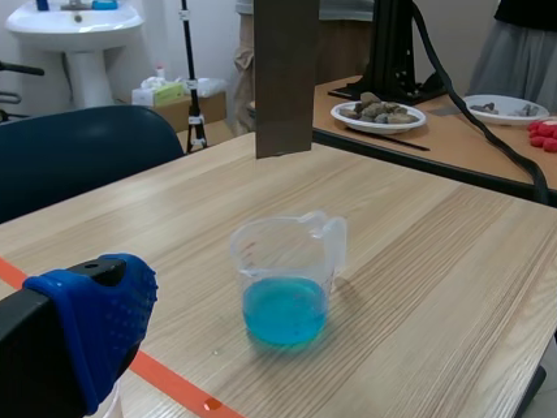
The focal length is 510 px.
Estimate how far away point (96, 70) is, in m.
2.325
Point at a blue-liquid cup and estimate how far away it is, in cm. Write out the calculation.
Location: (289, 258)
Opposite edges: (286, 217), (303, 342)
Size in pixels = √((303 - 286)² + (342 - 217)²) = 126 px
True size ≈ 11.3 cm
Distance = focal length × true size / size in pixels = 510 × 11.3 / 126 = 45.7 cm
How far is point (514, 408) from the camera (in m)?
0.392
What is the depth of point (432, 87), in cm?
119.8
